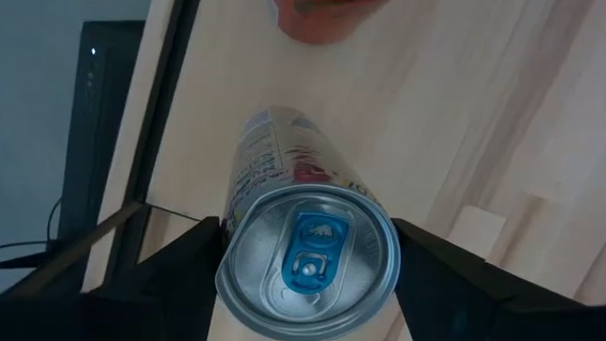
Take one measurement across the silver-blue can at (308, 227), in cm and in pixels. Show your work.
Real span ≈ 4.8 cm
Edge pixels: (226, 215), (397, 240)
Apparent span = √((397 − 226)² + (240 − 215)²) = 173 px
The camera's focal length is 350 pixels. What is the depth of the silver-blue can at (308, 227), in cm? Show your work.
Depth = focal length × real span / apparent span = 350 × 4.8 / 173 = 9.7 cm
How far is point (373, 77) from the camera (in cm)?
22.7
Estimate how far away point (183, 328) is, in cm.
6.4
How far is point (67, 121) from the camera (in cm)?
110.3
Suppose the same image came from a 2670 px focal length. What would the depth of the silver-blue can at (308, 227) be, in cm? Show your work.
Depth = focal length × real span / apparent span = 2670 × 4.8 / 173 = 74.1 cm
